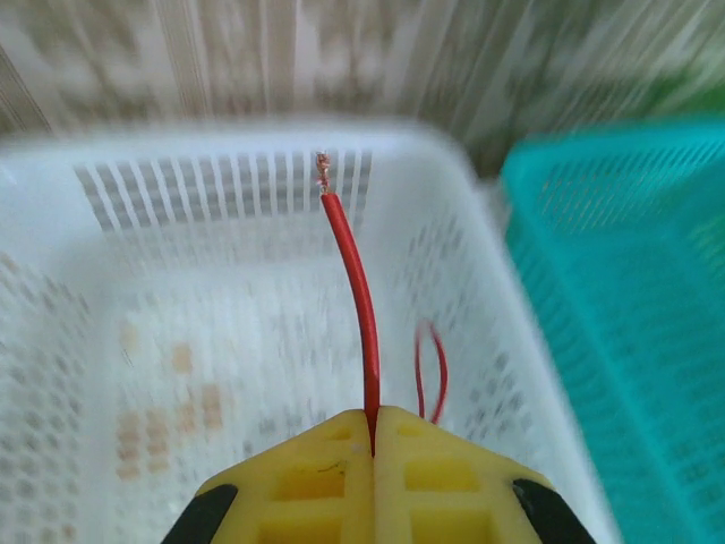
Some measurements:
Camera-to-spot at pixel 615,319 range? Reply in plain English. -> The depth of the spot at pixel 615,319 is 35.4 centimeters.
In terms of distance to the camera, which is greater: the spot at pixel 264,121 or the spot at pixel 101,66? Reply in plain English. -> Of the spot at pixel 264,121 and the spot at pixel 101,66, the one with the larger depth is the spot at pixel 264,121.
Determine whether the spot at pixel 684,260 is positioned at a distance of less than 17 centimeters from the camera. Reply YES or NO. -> NO
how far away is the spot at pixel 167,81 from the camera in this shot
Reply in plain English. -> From the viewpoint of this photo, the spot at pixel 167,81 is 24.8 centimeters away.
